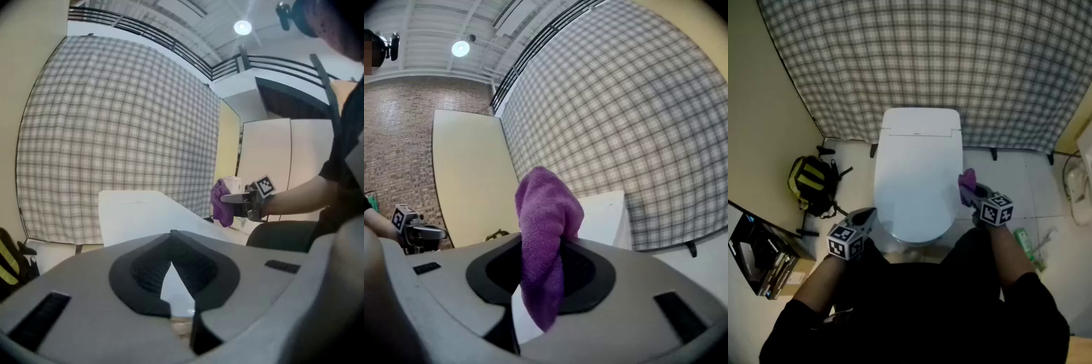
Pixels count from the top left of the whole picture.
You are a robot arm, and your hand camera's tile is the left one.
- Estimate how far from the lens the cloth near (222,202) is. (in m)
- About 0.351 meters.
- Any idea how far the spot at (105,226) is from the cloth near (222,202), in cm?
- About 38.3 centimeters.
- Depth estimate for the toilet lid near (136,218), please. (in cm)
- About 37.1 centimeters.
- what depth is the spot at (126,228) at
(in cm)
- About 29.5 centimeters.
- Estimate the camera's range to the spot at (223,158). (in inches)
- About 61.5 inches.
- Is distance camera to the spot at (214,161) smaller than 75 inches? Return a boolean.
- True
